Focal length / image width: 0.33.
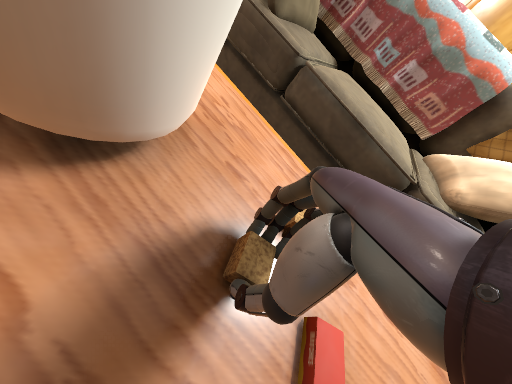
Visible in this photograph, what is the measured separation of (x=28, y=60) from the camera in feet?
0.289

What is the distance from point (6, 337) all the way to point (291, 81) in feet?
2.512

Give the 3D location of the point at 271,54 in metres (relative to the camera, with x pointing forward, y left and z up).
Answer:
(0.596, -0.050, 0.439)

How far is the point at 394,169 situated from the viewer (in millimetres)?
553

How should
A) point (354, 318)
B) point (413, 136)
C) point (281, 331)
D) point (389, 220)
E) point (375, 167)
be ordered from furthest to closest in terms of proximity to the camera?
1. point (413, 136)
2. point (375, 167)
3. point (354, 318)
4. point (281, 331)
5. point (389, 220)

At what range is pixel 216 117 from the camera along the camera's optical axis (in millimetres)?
303

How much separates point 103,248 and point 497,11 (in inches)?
128.54

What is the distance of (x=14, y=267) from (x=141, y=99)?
130 mm

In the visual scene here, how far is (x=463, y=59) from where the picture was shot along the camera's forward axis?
0.701m

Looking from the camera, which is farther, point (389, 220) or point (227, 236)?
point (227, 236)

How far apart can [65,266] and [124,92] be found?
123 mm

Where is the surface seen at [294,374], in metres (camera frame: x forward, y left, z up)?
(0.172, -0.036, -0.169)

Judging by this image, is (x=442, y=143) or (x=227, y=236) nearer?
(x=227, y=236)

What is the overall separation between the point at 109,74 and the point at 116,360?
172 mm

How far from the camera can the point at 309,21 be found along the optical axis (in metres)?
0.737

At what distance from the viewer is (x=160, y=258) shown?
0.160m

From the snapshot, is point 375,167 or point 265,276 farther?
point 375,167

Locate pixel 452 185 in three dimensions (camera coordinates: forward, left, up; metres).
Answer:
(0.584, -0.615, 0.020)

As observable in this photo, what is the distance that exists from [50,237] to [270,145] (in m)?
0.304

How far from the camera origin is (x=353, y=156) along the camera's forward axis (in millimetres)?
587

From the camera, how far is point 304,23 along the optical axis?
28.15 inches

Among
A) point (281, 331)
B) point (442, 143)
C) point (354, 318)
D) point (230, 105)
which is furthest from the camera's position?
point (442, 143)

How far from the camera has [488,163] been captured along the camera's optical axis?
619 millimetres
